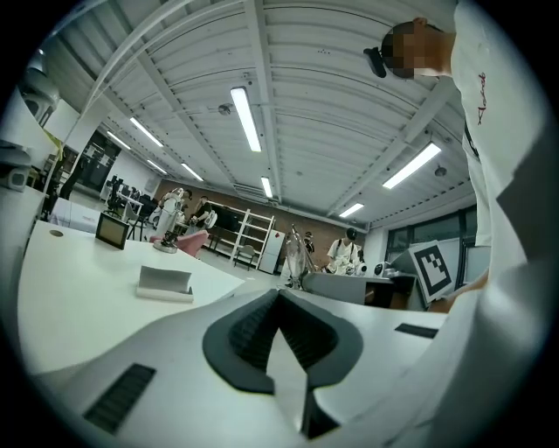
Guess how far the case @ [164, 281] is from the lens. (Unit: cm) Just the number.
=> 32
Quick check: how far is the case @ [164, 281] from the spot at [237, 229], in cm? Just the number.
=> 431
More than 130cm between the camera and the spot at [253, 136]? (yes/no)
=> yes
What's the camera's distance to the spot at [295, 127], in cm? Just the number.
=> 190
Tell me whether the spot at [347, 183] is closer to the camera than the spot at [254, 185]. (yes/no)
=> yes
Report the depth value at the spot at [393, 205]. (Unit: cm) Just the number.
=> 292
